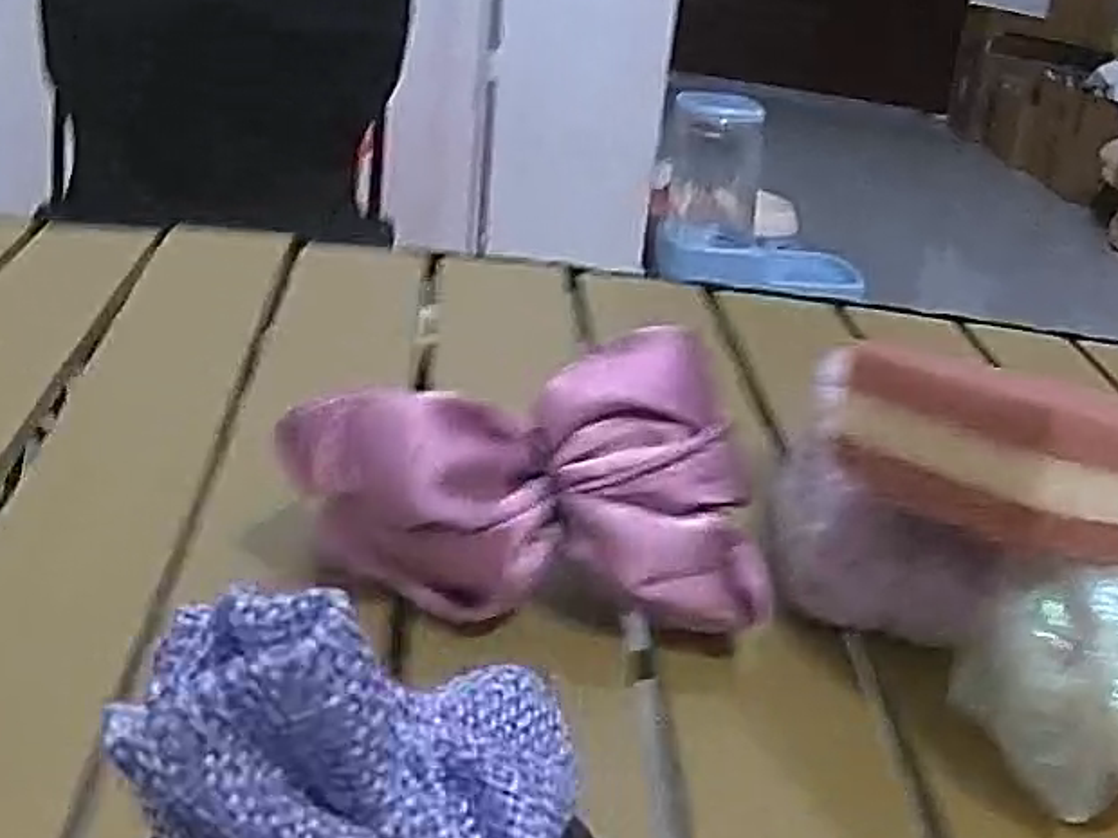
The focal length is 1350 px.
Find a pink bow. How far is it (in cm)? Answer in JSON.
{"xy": [453, 501], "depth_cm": 30.7}
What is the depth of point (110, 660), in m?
0.309
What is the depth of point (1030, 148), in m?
3.293
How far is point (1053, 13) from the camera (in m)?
3.595
